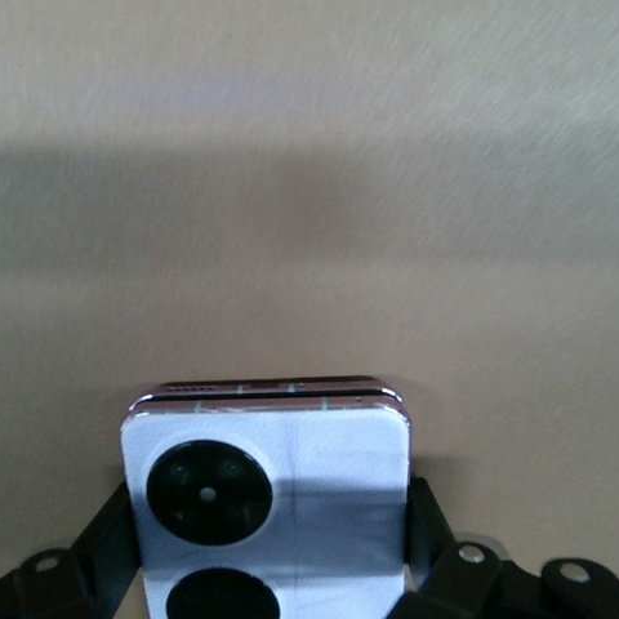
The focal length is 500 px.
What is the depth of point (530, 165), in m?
0.12
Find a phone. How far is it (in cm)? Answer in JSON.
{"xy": [268, 484], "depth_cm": 12.4}
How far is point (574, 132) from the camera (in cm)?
11.8
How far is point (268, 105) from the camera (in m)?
0.12
